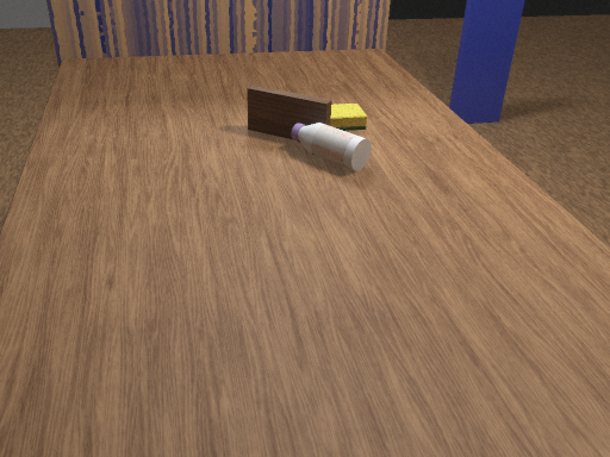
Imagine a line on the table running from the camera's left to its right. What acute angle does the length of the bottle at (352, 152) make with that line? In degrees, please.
40°
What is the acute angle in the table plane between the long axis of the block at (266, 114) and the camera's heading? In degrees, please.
66°
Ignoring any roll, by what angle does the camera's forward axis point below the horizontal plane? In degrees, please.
32°
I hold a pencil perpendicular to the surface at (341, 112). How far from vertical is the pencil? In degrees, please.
2°
